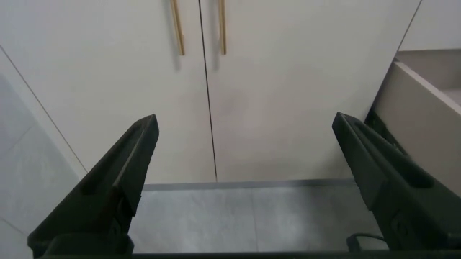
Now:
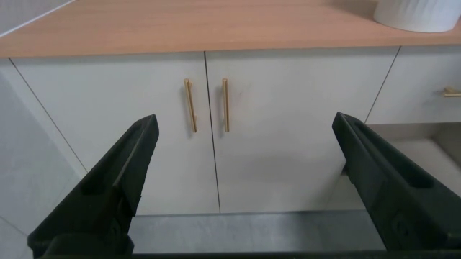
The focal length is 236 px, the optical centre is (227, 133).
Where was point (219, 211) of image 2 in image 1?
[215, 180]
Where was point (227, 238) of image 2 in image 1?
[226, 213]
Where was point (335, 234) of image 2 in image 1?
[351, 208]
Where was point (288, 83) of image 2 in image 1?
out of view
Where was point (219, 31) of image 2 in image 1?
out of view
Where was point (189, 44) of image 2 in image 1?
out of view
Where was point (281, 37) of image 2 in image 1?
out of view
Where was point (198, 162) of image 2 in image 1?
[189, 106]
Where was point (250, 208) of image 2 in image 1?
[252, 175]
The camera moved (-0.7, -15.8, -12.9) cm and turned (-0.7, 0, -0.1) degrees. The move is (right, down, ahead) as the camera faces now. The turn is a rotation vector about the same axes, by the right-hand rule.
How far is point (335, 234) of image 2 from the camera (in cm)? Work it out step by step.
Same point in image 1: (351, 208)
Lens distortion: small
With the camera's turn undone = (351, 208) rotated by (0.7, 0, 0.1) degrees = (350, 205)
Parallax in y = 205 - 234 = -29 px
Pixels from centre = 205 - 133 = 72 px
Depth = (focal length * move down - pixels from centre * move ahead) / parallax = (236 * (-15.8) - 72 * (-12.9)) / (-29) = (-3728.8 - (-928.8)) / (-29) = -2800 / (-29) = 96.6 cm
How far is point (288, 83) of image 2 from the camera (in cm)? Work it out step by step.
Same point in image 1: out of view, so can't triangulate
Depth: about 51.8 cm
